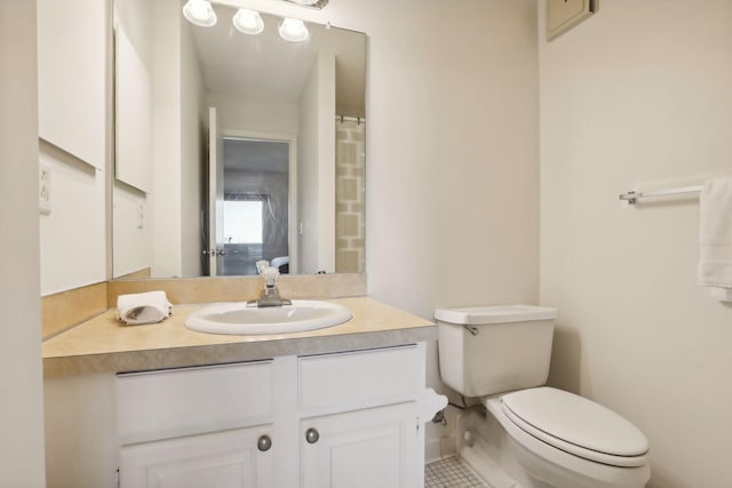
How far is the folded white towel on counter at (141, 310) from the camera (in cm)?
100.6
